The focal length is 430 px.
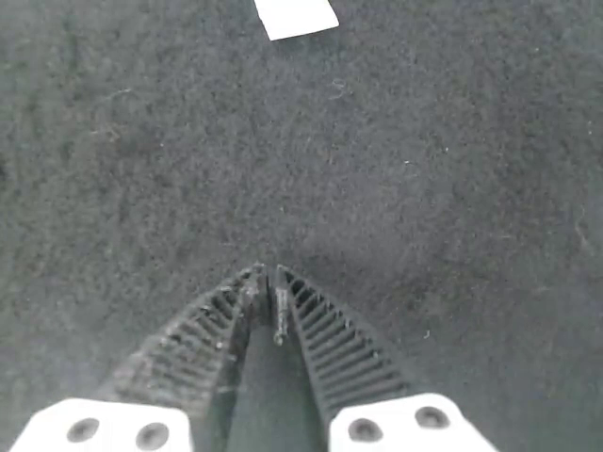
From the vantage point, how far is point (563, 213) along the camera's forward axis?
0.148 m

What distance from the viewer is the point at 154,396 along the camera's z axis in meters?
0.087

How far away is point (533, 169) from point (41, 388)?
0.173 metres

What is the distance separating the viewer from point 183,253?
5.32 inches

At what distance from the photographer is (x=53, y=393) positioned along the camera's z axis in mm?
128

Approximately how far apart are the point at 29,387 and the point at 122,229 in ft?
0.176

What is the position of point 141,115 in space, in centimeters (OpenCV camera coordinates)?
(-5.0, -3.4, 13.8)

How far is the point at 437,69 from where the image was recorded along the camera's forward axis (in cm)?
15.0

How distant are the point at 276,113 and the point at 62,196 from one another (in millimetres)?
72

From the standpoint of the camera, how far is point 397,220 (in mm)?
143

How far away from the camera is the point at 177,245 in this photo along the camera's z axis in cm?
13.5

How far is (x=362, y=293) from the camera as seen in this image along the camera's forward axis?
0.456 feet

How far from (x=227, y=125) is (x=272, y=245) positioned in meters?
0.042

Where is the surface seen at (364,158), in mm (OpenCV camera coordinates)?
(23, -21, 144)

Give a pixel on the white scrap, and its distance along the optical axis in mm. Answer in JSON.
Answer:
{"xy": [297, 17], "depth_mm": 146}
